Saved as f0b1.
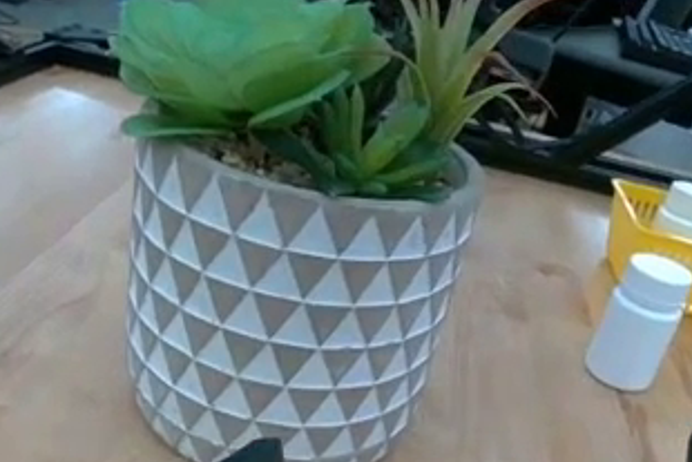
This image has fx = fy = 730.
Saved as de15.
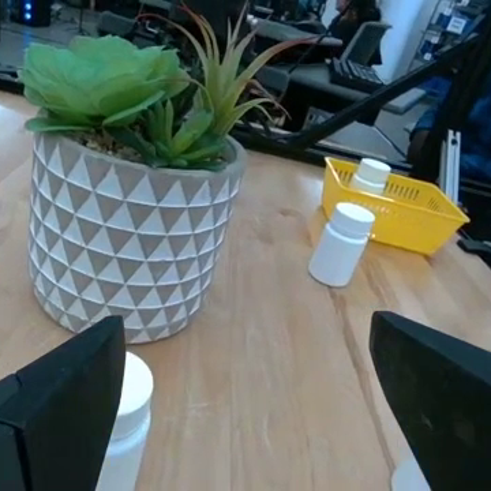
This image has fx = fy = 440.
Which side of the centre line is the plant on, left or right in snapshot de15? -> left
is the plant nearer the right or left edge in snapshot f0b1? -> left
